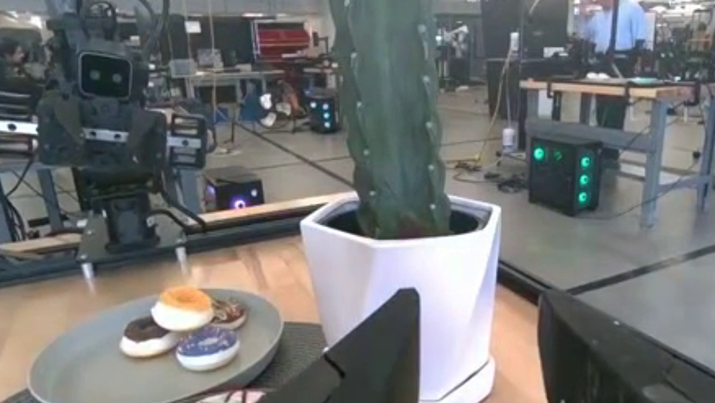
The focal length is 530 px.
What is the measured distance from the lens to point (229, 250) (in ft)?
2.452

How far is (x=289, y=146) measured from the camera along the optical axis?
5150 mm

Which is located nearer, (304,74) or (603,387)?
(603,387)

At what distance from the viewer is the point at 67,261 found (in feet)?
2.293

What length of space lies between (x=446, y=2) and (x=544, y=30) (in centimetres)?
130.7

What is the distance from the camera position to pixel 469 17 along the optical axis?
486.1 cm

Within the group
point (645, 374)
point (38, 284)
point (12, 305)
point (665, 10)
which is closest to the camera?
point (645, 374)

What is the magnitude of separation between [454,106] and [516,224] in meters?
1.812

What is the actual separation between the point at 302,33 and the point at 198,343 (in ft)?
16.913

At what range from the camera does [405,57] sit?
12.79 inches

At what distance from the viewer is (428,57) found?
0.326 metres

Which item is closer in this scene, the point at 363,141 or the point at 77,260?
the point at 363,141

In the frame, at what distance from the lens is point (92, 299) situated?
24.34 inches

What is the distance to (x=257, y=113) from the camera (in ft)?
17.336

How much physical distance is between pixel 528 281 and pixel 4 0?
16.517 feet

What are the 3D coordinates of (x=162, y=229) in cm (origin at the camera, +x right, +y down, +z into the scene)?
(-27.1, 4.1, 78.1)

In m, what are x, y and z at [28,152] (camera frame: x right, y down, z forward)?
(-0.297, -0.043, 0.524)

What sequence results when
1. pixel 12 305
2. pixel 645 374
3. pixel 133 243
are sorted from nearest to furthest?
pixel 645 374 < pixel 12 305 < pixel 133 243

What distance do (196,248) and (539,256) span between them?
2601 millimetres

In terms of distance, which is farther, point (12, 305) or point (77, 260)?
point (77, 260)

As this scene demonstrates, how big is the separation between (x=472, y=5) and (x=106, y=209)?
4.709 metres

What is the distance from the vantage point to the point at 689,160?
14.445 feet

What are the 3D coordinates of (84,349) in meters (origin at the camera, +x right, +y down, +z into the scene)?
(-0.238, 0.132, 0.487)
